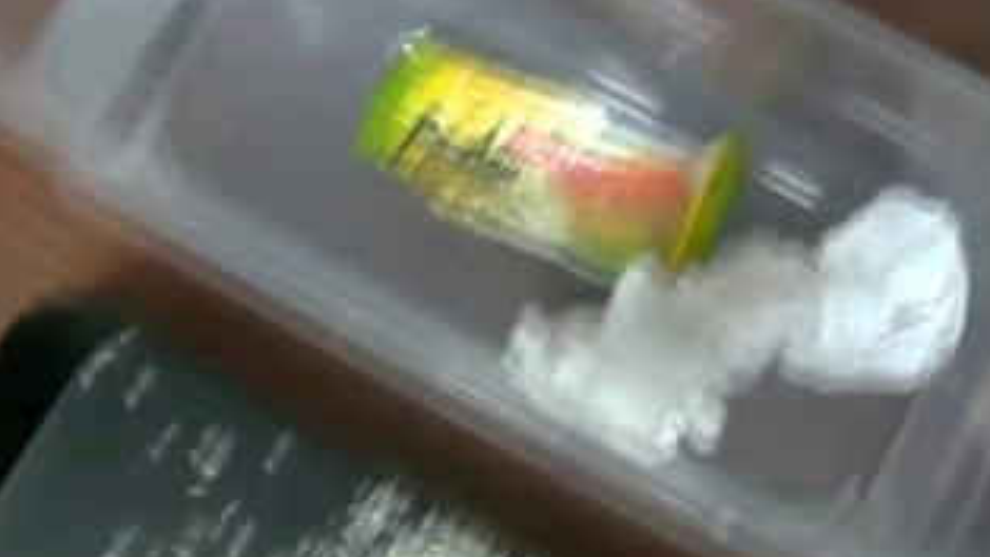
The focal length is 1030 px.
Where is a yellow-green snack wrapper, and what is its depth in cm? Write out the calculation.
Location: (513, 150)
Edge pixels: (372, 110), (717, 224)
Span in pixels = sqrt((717 - 372)^2 + (224 - 110)^2) = 363 px
Actual span ≈ 13.0 cm
Depth = focal length * actual span / span in pixels = 1030 * 13.0 / 363 = 36.9 cm
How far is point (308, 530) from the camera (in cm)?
35.7
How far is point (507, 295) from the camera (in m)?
0.367
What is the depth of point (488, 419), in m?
0.362
